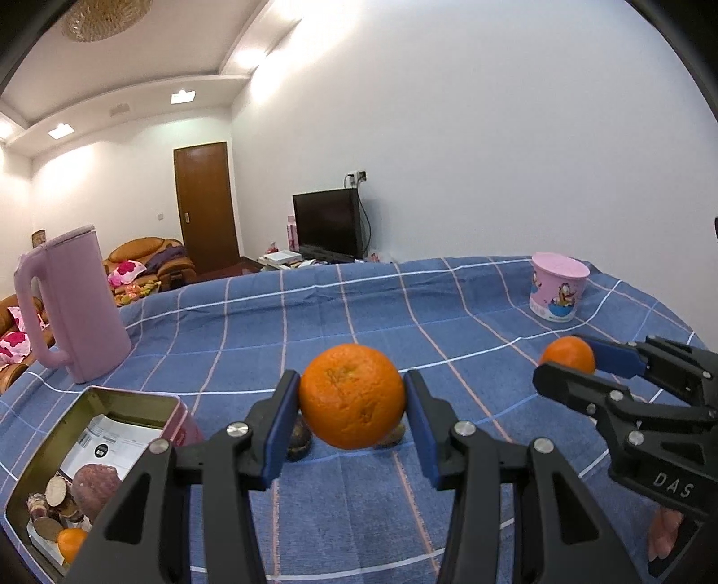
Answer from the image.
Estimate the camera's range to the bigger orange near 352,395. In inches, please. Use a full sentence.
The camera sees the bigger orange near 352,395 at a depth of 3.9 in.

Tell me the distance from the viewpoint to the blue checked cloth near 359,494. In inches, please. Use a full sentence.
The blue checked cloth near 359,494 appears at a camera distance of 5.9 in.

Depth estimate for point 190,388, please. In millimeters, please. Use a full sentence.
Point 190,388 appears at a camera distance of 257 mm.

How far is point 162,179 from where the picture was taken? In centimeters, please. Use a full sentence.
The range from the camera to point 162,179 is 300.2 cm.

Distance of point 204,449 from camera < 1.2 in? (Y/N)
N.

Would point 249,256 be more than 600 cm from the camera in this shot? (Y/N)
N.

